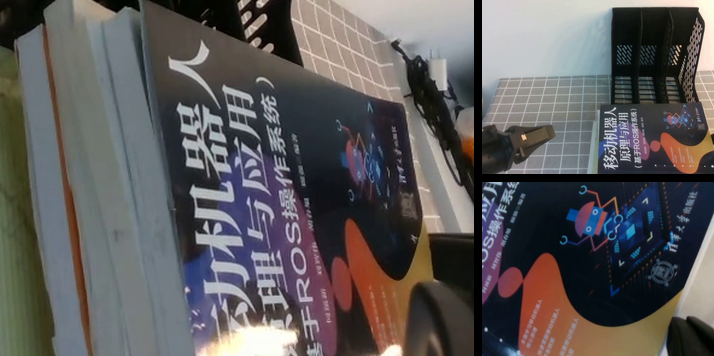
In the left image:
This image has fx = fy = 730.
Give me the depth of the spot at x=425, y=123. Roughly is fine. 118cm
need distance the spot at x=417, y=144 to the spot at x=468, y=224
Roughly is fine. 15cm
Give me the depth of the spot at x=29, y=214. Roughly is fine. 30cm
